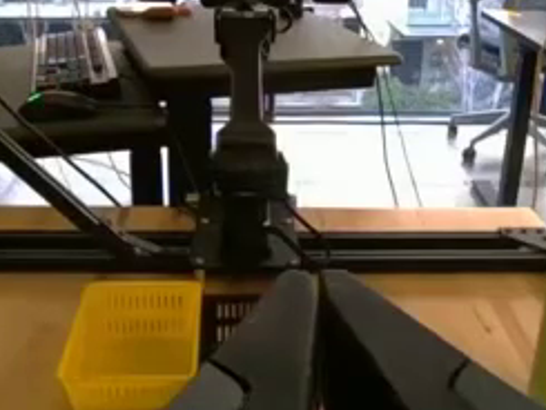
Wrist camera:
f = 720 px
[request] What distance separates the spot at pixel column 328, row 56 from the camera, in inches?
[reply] It's about 48.1 in away.
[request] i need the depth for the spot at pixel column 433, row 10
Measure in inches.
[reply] Its depth is about 139.7 in.
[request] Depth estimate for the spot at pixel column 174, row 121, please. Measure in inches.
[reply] It's about 46.1 in away.
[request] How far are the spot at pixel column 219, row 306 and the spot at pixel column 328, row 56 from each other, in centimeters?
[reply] They're about 63.2 cm apart.
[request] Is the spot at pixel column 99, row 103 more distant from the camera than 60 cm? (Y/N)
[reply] Y.
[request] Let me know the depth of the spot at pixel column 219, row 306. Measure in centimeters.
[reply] Depth: 71.8 cm.
